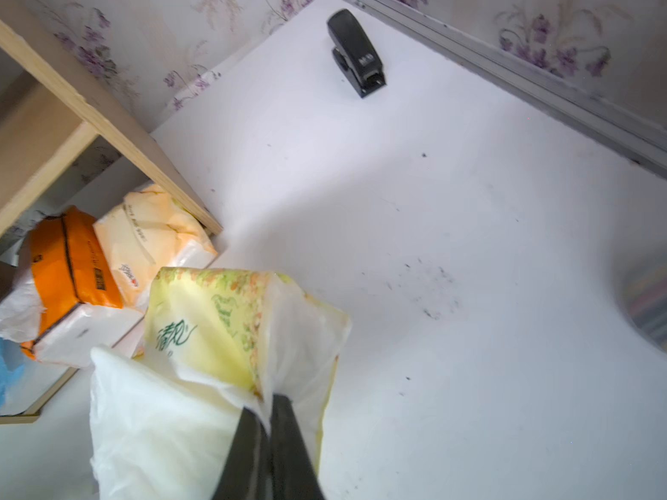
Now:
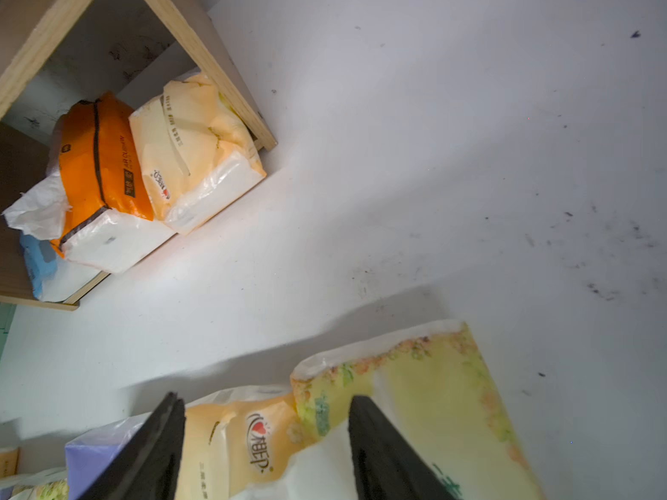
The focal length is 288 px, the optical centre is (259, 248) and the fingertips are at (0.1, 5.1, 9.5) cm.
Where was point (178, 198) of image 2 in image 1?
[145, 284]
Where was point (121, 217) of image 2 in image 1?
[94, 310]
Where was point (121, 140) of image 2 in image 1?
[88, 244]
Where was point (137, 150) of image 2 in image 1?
[104, 250]
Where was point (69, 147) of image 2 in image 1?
[40, 257]
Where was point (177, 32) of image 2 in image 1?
[129, 154]
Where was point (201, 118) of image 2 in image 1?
[159, 219]
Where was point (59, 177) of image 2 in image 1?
[32, 284]
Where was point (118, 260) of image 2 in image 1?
[89, 351]
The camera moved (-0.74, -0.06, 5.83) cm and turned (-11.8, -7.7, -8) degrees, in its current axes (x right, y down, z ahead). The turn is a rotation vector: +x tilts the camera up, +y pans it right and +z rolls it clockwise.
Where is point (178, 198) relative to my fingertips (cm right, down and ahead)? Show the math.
Same point in image 1: (145, 284)
Lens distortion: small, but non-square pixels can throw off triangulation
Estimated depth ≈ 23.3 cm
Right of the camera ≈ -6.6 cm
Down from the camera ≈ -3.8 cm
Offset = (right, down, depth) − fingertips = (-6.6, -3.8, 23.3) − (0.1, 5.1, 9.5) = (-6.7, -8.9, 13.8) cm
Between the fingers? no
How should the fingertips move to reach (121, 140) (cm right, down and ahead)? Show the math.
Same point in image 1: (88, 244)
Lens distortion: small, but non-square pixels can throw off triangulation
Estimated depth ≈ 26.0 cm
Right of the camera ≈ -12.6 cm
Down from the camera ≈ -9.1 cm
Offset = (right, down, depth) − fingertips = (-12.6, -9.1, 26.0) − (0.1, 5.1, 9.5) = (-12.7, -14.2, 16.5) cm
Between the fingers? no
